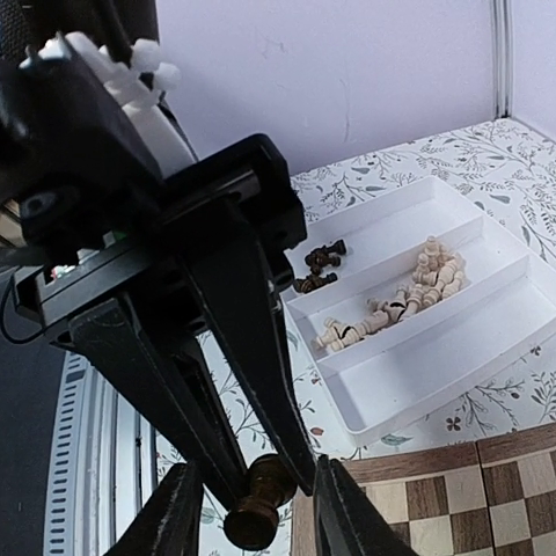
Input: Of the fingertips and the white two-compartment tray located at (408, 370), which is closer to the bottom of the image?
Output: The fingertips are nearer the bottom of the image than the white two-compartment tray located at (408, 370).
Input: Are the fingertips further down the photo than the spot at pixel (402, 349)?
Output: Yes.
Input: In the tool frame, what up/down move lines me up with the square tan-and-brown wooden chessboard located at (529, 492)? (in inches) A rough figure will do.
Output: Move 6 in down.
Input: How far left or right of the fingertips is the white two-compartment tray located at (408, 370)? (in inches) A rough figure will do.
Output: 6 in to the right or so.
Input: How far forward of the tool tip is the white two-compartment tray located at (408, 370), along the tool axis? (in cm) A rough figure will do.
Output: It's 20 cm.
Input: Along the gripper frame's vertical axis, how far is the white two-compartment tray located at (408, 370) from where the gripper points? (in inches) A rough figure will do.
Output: You'd move 5 in down.
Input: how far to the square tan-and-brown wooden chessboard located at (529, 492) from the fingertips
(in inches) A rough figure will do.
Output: My estimate: 10 in.
